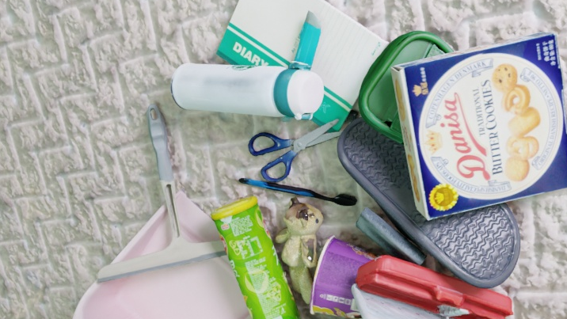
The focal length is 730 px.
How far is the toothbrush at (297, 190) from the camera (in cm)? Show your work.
Opposite edges: (238, 181), (357, 201)
True size across the line of sight ~ 17.1 cm
Size in pixels = sqrt((357 - 238)**2 + (201 - 181)**2) = 121 px
Depth = focal length * true size / size in pixels = 730 * 17.1 / 121 = 103.2 cm
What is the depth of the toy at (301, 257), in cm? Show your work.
Opposite edges: (295, 197), (308, 304)
True size across the line of sight ~ 15.3 cm
Size in pixels = sqrt((308 - 295)**2 + (304 - 197)**2) = 108 px
Depth = focal length * true size / size in pixels = 730 * 15.3 / 108 = 103.4 cm
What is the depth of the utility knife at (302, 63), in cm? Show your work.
Opposite edges: (308, 11), (298, 118)
True size across the line of sight ~ 14.1 cm
Size in pixels = sqrt((308 - 298)**2 + (118 - 11)**2) = 107 px
Depth = focal length * true size / size in pixels = 730 * 14.1 / 107 = 96.2 cm
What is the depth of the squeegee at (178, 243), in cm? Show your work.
Opposite edges: (153, 104), (153, 270)
True size across the line of sight ~ 25.0 cm
Size in pixels = 270 - 104 = 166 px
Depth = focal length * true size / size in pixels = 730 * 25.0 / 166 = 109.9 cm
